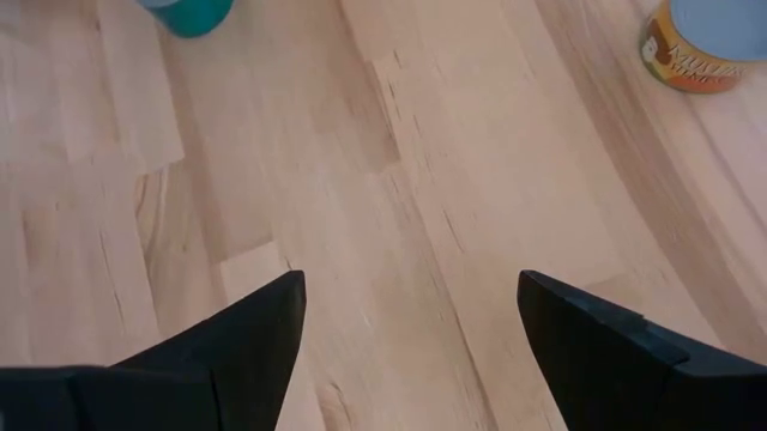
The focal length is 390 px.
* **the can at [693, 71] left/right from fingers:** Right by 154mm.
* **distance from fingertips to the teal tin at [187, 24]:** 271mm.
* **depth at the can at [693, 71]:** 202mm.
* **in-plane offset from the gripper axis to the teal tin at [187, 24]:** Left by 147mm, up by 89mm.
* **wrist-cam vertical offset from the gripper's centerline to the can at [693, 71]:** Up by 57mm.
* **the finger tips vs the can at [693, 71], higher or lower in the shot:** Lower.
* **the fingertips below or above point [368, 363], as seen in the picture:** Above.
